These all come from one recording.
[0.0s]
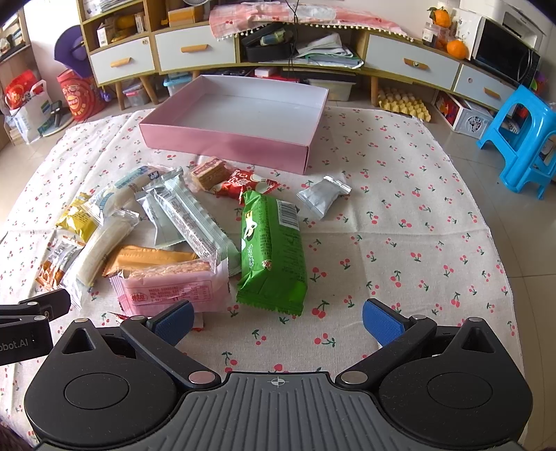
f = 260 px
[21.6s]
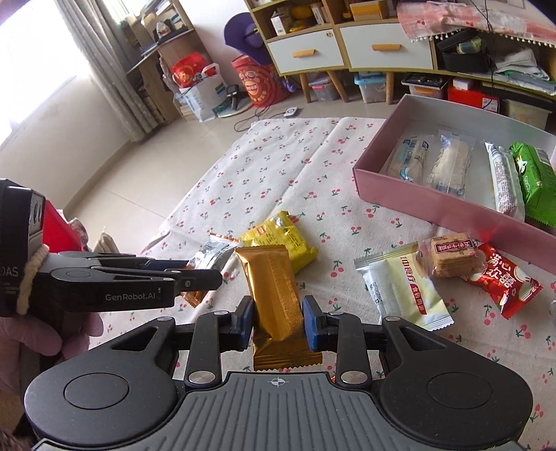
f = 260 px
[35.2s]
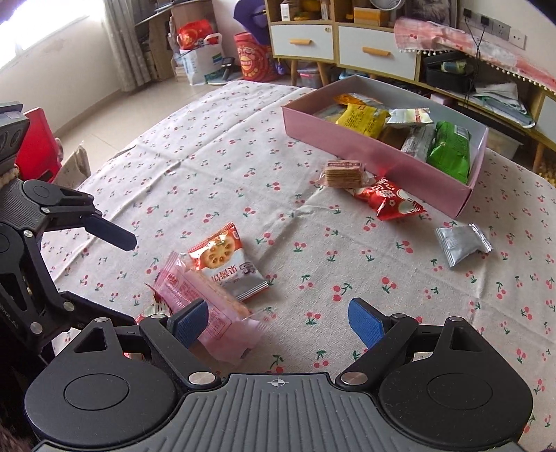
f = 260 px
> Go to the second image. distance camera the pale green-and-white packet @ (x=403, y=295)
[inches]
7.4 inches
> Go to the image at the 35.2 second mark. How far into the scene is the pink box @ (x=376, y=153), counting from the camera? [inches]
10.1 inches
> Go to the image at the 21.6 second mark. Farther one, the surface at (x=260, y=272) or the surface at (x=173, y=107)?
the surface at (x=173, y=107)
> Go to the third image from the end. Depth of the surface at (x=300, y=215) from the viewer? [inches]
11.2 inches
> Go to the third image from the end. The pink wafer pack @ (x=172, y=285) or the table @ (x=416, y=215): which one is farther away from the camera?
the table
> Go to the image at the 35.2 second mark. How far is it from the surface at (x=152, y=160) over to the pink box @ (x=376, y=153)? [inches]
12.6 inches
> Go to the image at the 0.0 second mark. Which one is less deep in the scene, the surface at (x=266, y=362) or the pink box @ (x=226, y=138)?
the surface at (x=266, y=362)
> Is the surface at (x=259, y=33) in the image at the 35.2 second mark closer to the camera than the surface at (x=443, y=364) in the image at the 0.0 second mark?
no
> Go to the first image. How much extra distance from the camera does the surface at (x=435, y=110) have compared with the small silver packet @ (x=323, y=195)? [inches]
35.0 inches
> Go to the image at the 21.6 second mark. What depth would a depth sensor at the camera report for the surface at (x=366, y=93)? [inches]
40.2 inches
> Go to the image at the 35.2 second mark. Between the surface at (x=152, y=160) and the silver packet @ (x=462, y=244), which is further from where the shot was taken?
the surface at (x=152, y=160)
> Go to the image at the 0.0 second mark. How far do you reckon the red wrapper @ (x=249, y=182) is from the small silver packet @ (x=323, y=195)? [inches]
3.3 inches
